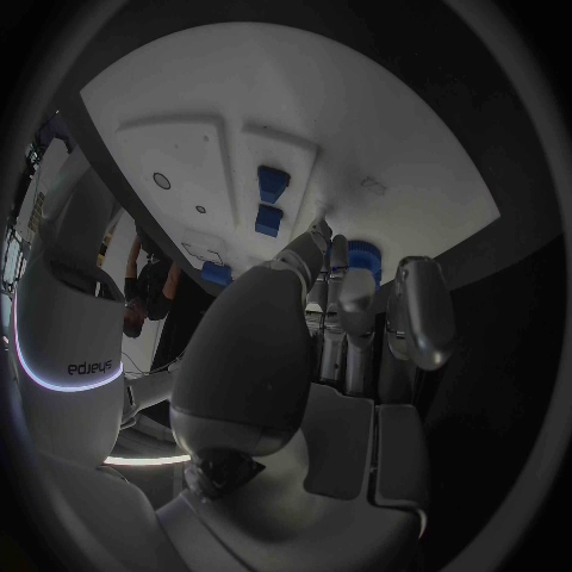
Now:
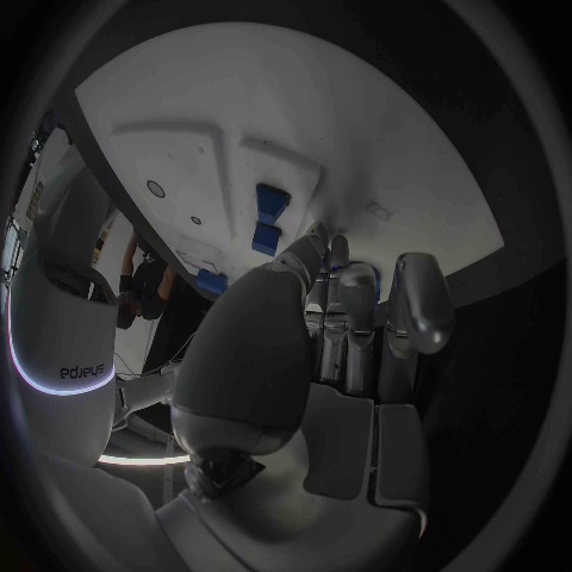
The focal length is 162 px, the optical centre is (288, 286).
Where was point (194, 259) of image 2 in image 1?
[199, 250]
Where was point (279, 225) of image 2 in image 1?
[280, 206]
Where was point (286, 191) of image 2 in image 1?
[286, 171]
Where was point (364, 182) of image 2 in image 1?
[358, 159]
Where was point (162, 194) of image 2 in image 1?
[168, 186]
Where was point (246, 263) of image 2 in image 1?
[249, 252]
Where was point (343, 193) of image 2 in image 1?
[340, 171]
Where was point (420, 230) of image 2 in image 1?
[416, 204]
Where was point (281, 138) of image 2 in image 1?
[280, 123]
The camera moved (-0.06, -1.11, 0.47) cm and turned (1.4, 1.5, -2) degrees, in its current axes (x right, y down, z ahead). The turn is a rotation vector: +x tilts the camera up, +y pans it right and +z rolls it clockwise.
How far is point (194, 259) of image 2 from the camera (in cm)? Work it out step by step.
In image 1: (199, 250)
Lens distortion: too large to triangulate
Depth ≈ 20.9 cm
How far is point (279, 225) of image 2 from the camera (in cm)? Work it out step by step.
In image 1: (280, 206)
Lens distortion: too large to triangulate
Depth ≈ 12.4 cm
